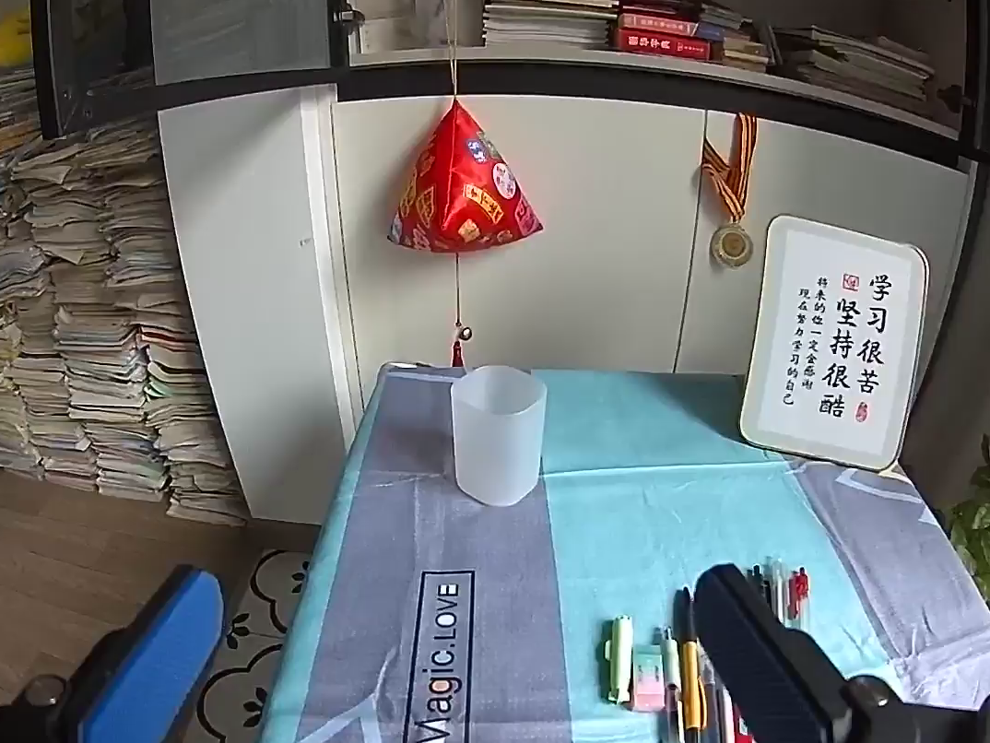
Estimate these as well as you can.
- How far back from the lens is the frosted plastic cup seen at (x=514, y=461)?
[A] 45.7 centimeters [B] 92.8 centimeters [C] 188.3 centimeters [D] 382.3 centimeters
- A
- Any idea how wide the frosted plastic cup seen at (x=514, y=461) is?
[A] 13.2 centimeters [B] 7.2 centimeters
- B
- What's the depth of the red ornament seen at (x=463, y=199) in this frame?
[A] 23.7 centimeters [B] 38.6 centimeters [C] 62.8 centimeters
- C
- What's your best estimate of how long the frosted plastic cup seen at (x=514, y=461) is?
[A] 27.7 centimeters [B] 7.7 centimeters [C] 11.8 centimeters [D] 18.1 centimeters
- C
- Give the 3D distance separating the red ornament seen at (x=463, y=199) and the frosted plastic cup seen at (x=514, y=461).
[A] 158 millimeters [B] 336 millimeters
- B
